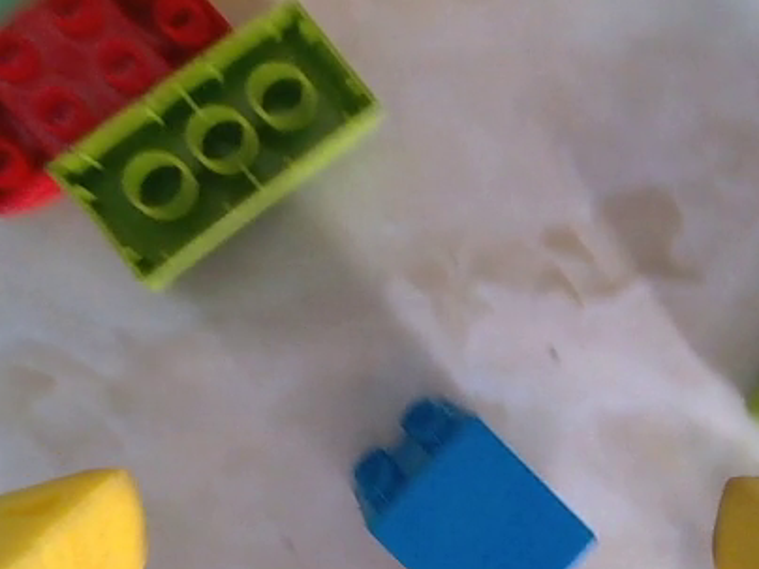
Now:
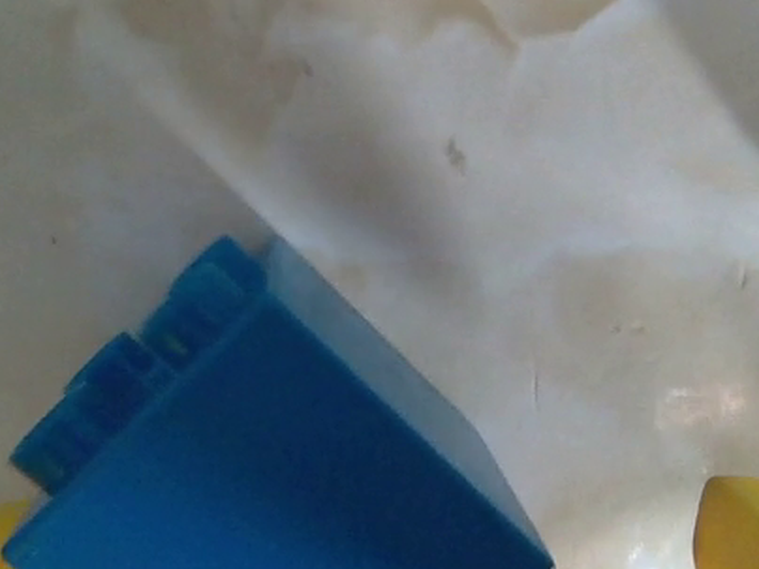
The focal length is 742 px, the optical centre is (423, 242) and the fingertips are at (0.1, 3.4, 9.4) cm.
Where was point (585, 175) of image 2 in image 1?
[616, 369]
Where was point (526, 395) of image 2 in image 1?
[583, 485]
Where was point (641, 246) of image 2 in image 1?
[644, 406]
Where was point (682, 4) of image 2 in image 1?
[663, 289]
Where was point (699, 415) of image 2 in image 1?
[674, 508]
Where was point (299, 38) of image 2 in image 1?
[486, 293]
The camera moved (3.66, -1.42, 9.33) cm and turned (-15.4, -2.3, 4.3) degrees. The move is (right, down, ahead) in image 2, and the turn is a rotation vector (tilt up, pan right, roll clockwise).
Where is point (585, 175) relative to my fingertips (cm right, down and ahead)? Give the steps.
Same point in image 1: (616, 369)
Lens distortion: small
With the camera's turn undone = (616, 369) rotated by (15.4, 2.3, -4.3) degrees = (648, 153)
Shift in x = 648 - 585 = 63 px
Pixels from centre = 648 - 423 = 225 px
Depth = (focal length * move right - pixels from centre * move ahead) / shift = (742 * 3.66 - 225 * 9.33) / 63 = (2715.72 - 2099.25) / 63 = 616.47 / 63 = 9.8 cm
Right of the camera = (x - centre x) * depth / focal length = (585 - 423) * 9.8 / 742 = 2.1 cm
Down from the camera = (y - centre y) * depth / focal length = (175 - 242) * 9.8 / 742 = -0.9 cm
Offset = (right, down, depth) - fingertips = (2.1, -0.9, 9.8) - (0.1, 3.4, 9.4) = (2.0, -4.3, 0.4) cm
Between the fingers? no
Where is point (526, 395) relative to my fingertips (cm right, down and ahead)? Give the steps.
Same point in image 1: (583, 485)
Lens distortion: small
With the camera's turn undone = (583, 485) rotated by (15.4, 2.3, -4.3) degrees = (616, 266)
Shift in y = 266 - 395 = -129 px
Pixels from centre = 266 - 242 = 24 px
Depth = (focal length * move down - pixels from centre * move ahead) / shift = (742 * (-1.42) - 24 * 9.33) / (-129) = (-1053.64 - 223.92) / (-129) = -1277.56 / (-129) = 9.9 cm
Right of the camera = (x - centre x) * depth / focal length = (526 - 423) * 9.9 / 742 = 1.4 cm
Down from the camera = (y - centre y) * depth / focal length = (395 - 242) * 9.9 / 742 = 2.0 cm
Offset = (right, down, depth) - fingertips = (1.4, 2.0, 9.9) - (0.1, 3.4, 9.4) = (1.3, -1.4, 0.5) cm
Between the fingers? maybe
